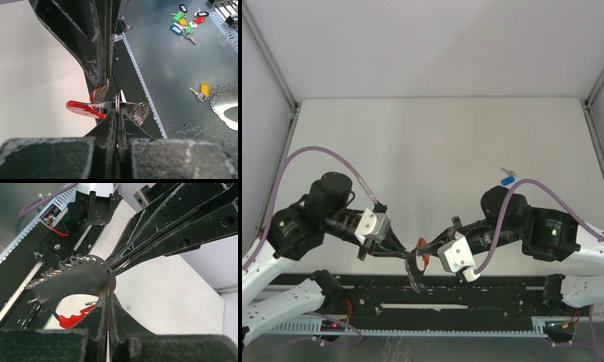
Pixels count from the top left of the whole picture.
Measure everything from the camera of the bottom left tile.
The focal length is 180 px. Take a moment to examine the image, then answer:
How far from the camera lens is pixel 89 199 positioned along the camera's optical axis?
36.1 centimetres

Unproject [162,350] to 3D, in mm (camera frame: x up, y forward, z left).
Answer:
(-14, 31, -8)

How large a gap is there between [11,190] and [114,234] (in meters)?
0.303

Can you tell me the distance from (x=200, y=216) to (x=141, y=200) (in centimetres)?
7.5

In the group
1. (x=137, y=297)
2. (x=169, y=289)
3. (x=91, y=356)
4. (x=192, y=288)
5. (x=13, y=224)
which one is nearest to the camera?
(x=91, y=356)

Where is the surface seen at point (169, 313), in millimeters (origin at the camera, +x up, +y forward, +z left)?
(-145, 641, -178)

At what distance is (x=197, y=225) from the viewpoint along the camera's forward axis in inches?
5.29

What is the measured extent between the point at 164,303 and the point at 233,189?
0.553 metres

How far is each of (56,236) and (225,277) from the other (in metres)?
0.797

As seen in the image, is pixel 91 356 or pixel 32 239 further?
pixel 32 239

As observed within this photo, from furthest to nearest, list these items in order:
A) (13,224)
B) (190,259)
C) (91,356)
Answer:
(190,259) → (13,224) → (91,356)

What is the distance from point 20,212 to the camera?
0.403 metres

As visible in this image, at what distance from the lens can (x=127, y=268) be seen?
0.536ft

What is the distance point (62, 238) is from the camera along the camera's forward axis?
45.9 centimetres

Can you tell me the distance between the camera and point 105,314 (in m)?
0.096

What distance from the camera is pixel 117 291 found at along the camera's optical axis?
1.745ft

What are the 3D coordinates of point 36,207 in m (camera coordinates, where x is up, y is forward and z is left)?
(0.158, 0.432, 0.203)

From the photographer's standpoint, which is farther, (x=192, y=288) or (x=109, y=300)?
(x=192, y=288)

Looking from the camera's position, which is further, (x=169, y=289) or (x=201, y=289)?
(x=201, y=289)

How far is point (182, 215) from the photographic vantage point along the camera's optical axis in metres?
0.136

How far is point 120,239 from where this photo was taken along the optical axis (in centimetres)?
19.2

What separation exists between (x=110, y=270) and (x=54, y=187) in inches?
17.31

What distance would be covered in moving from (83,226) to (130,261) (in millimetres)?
322
